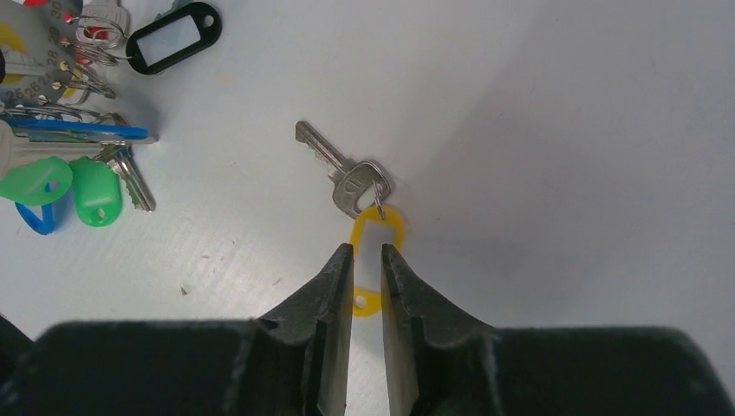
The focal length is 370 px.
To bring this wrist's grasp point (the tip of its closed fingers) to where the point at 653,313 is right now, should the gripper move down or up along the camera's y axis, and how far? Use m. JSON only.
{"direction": "down", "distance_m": 0.024}

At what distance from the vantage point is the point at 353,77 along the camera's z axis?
0.165 meters

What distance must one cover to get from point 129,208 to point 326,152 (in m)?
0.102

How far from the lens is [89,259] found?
18.3cm

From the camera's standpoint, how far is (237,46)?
0.568 feet

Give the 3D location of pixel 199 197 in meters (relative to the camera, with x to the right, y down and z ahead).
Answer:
(-0.081, -0.005, 0.175)

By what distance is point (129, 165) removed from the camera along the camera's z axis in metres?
0.177

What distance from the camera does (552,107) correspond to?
6.01 inches

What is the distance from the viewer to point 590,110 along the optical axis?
0.494 feet

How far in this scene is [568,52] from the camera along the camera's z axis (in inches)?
6.00

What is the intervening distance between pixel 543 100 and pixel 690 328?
0.106 m

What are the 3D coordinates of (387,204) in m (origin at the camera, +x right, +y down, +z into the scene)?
(0.007, -0.001, 0.162)

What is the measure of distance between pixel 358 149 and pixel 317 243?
4.5 centimetres

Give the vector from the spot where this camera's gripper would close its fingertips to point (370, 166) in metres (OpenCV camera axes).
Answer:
(0.002, -0.035, 0.013)

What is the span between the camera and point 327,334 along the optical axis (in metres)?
0.066

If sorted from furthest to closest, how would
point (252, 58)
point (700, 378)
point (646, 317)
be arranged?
point (252, 58) → point (646, 317) → point (700, 378)

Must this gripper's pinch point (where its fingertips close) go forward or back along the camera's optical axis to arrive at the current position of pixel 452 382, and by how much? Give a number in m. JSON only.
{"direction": "back", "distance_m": 0.108}

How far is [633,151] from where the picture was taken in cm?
14.8

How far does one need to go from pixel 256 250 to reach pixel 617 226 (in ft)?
0.504

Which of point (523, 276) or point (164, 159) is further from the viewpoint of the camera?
point (164, 159)

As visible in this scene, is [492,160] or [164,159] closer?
[492,160]

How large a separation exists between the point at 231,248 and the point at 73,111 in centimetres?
9.1

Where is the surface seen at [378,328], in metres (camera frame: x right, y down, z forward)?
(0.003, 0.052, 0.161)

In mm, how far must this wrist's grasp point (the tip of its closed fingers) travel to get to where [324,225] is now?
27

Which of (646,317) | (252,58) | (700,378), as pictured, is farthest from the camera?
(252,58)

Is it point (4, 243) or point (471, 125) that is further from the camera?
point (4, 243)

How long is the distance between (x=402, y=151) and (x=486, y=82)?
0.149 ft
